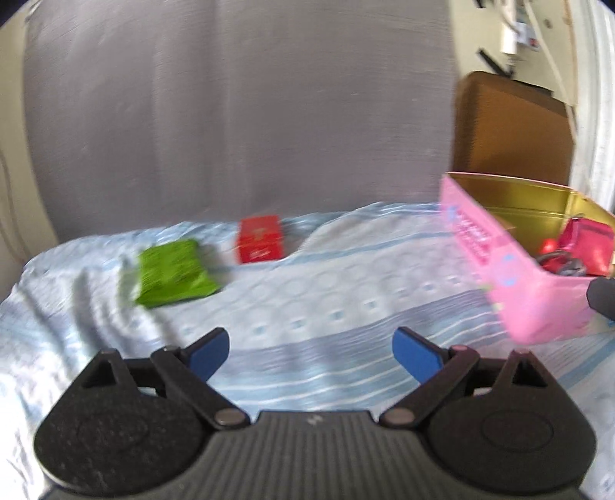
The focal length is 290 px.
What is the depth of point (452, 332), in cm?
20.4
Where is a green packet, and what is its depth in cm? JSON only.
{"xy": [172, 271], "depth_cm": 26.1}
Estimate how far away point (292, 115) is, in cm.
35.3
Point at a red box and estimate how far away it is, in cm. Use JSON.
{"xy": [259, 240], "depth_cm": 31.8}
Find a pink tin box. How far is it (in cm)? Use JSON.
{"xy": [541, 306], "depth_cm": 16.2}
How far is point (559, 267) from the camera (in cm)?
20.7
